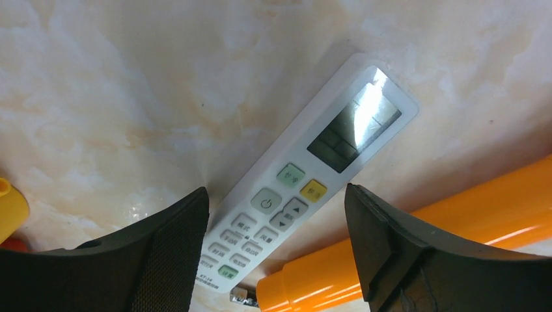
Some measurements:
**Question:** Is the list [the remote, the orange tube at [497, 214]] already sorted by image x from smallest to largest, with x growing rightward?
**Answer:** yes

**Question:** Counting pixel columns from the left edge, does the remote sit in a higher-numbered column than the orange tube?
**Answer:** no

